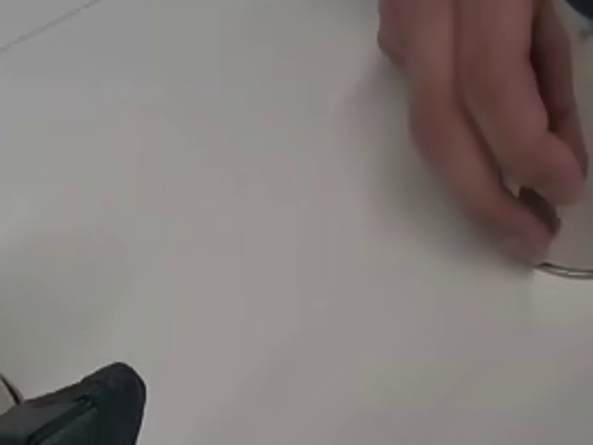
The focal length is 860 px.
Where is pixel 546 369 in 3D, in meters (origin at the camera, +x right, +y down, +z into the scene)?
(0.070, 0.041, 0.234)

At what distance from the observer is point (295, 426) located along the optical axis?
228 mm

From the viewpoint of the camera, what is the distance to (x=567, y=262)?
0.256 meters

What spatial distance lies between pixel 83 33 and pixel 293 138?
0.336 ft

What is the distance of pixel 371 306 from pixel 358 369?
22 millimetres

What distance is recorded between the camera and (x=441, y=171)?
247mm

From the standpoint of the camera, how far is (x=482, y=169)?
0.242 m

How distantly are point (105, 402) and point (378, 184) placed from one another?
202 millimetres

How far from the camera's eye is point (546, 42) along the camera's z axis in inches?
8.91

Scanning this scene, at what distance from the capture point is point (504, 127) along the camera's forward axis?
0.749 ft

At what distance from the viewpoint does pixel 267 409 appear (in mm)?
232

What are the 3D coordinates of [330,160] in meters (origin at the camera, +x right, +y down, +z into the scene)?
(0.012, -0.020, 0.293)

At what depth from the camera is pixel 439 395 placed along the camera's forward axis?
231 mm

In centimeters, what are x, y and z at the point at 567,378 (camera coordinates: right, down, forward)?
(7.5, 4.3, 23.2)

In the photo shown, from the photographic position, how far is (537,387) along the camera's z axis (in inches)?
9.06
